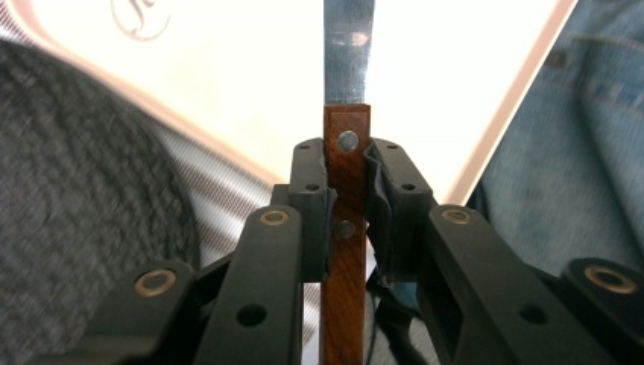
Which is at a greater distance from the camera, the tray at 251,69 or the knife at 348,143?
the tray
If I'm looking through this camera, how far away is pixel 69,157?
157 mm
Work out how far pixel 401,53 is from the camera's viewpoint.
202 mm
